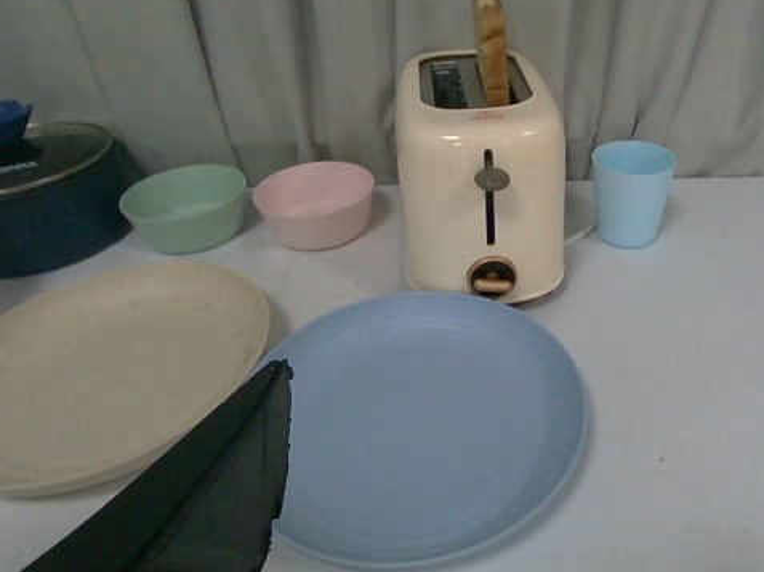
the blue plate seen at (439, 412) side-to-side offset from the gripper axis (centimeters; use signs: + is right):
-3.3
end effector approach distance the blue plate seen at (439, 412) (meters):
0.234
